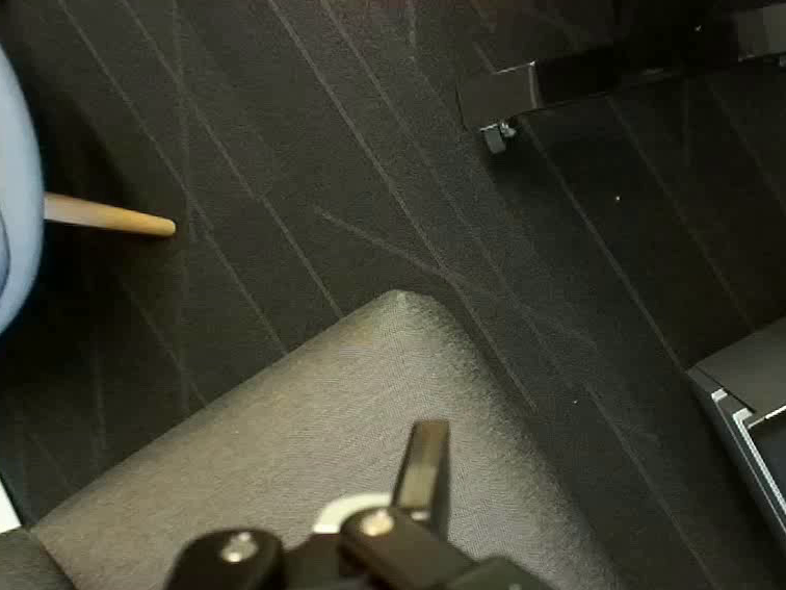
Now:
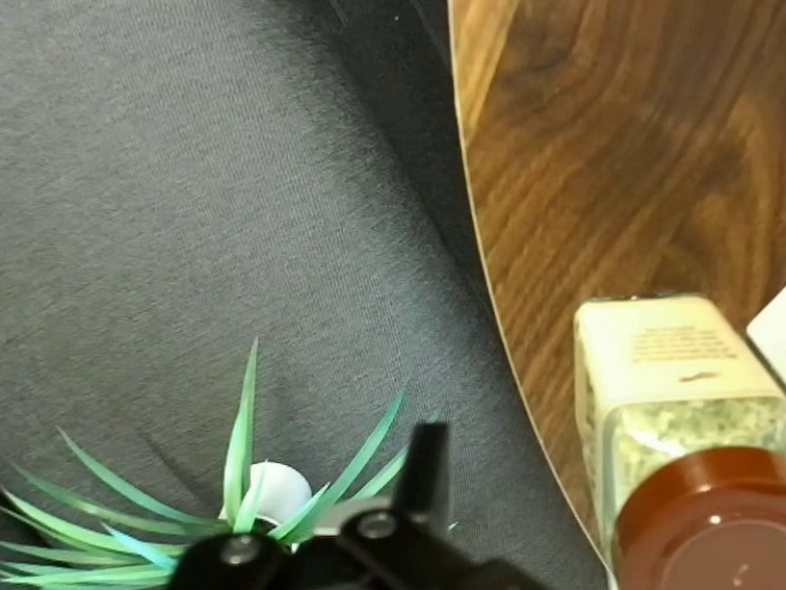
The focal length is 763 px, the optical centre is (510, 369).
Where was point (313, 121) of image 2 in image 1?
[540, 525]
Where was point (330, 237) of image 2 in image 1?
out of view
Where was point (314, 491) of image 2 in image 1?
out of view
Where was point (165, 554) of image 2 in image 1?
out of view
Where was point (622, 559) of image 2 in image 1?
out of view
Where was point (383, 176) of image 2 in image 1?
[591, 559]
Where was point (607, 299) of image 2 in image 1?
out of view
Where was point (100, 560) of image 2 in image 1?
out of view
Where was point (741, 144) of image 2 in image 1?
out of view
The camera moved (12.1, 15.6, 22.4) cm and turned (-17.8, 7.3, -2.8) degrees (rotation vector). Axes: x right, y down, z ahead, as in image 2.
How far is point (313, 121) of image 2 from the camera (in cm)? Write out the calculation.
Match in image 1: (540, 525)
Lens distortion: small
Without the rotation = (540, 525) rotated by (17.8, -7.3, 2.8) degrees = (440, 284)
Disparity in y = 284 - 121 = 163 px
Pixels from centre = 284 - 369 = -85 px
Depth = (focal length * move down - pixels from centre * move ahead) / disparity = (763 * 15.6 - (-85) * 22.4) / 163 = (11902.8 - (-1904)) / 163 = 13806.8 / 163 = 84.7 cm
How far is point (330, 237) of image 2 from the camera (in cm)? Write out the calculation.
Match in image 1: out of view, so can't triangulate
Estimated depth ~ 86.7 cm
